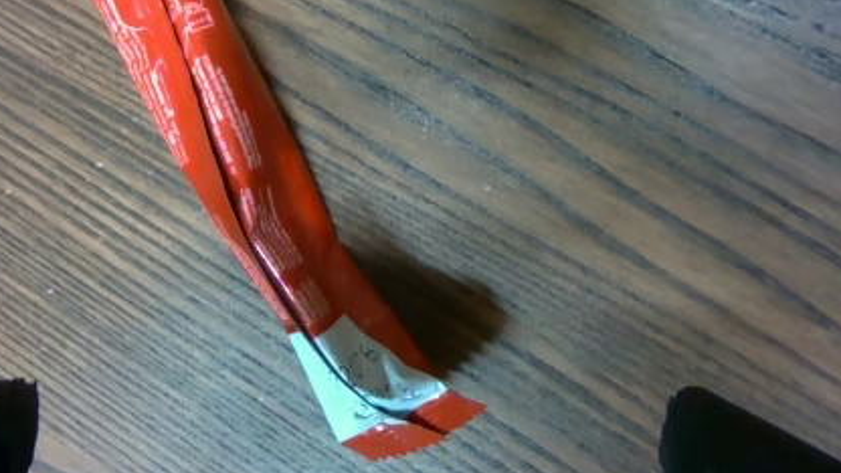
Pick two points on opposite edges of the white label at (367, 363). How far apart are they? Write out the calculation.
True size: about 2.2 cm
Edge pixels: (345, 315), (396, 423)
Size in the image = sqrt((396 - 345)^2 + (423 - 315)^2) = 119 px
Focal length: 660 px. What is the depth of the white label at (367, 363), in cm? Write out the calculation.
Distance = focal length * true size / size in the image = 660 * 2.2 / 119 = 12.2 cm
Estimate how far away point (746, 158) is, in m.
0.114
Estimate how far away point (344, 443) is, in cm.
13.4
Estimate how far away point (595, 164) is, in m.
0.122
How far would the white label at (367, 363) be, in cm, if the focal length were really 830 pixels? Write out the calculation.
Distance = focal length * true size / size in the image = 830 * 2.2 / 119 = 15.3 cm
